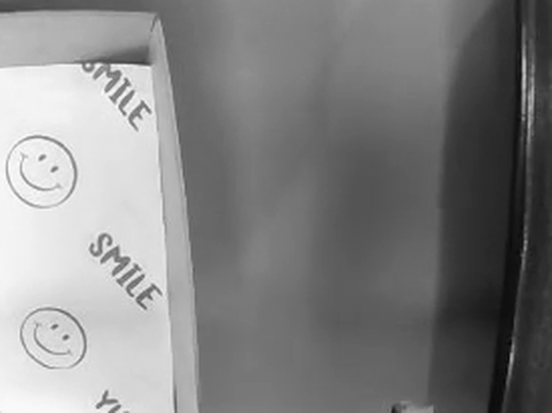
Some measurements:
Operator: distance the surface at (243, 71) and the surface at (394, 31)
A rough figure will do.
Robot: approximately 3cm
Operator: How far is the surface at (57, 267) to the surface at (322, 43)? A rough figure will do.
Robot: approximately 8cm
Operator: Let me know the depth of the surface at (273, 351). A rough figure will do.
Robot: approximately 18cm
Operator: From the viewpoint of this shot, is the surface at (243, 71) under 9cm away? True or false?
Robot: false
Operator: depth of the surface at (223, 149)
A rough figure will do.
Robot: approximately 16cm
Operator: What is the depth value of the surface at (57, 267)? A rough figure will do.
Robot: approximately 17cm
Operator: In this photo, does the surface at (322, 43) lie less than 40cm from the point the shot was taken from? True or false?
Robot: true
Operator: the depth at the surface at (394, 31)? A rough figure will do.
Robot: approximately 16cm
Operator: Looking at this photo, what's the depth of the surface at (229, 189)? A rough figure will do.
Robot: approximately 17cm
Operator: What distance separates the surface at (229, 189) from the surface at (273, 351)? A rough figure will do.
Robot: approximately 4cm
